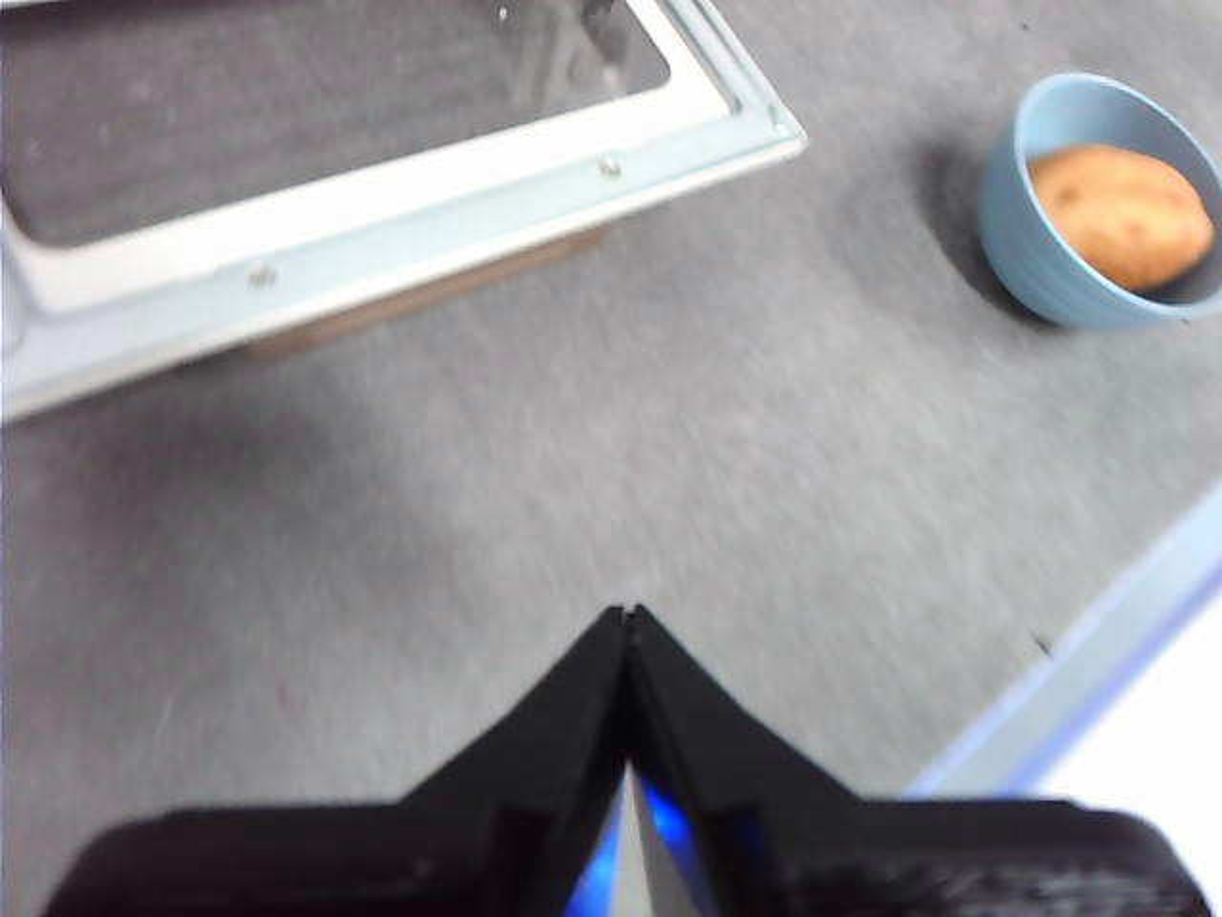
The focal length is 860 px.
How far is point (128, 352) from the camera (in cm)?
23.8
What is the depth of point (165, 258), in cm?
25.0
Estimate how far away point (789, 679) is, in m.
0.309
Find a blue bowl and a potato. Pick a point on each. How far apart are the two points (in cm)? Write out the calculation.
Blue bowl: at (1066, 109), depth ≈ 40.0 cm
Potato: at (1131, 214), depth ≈ 36.5 cm
Offset across the image ≈ 5.9 cm
Depth offset = 40.0 - 36.5 = 3.5 cm
Total distance = √(offset across the image² + depth offset²) = √(5.9² + 3.5²) = 6.9 cm
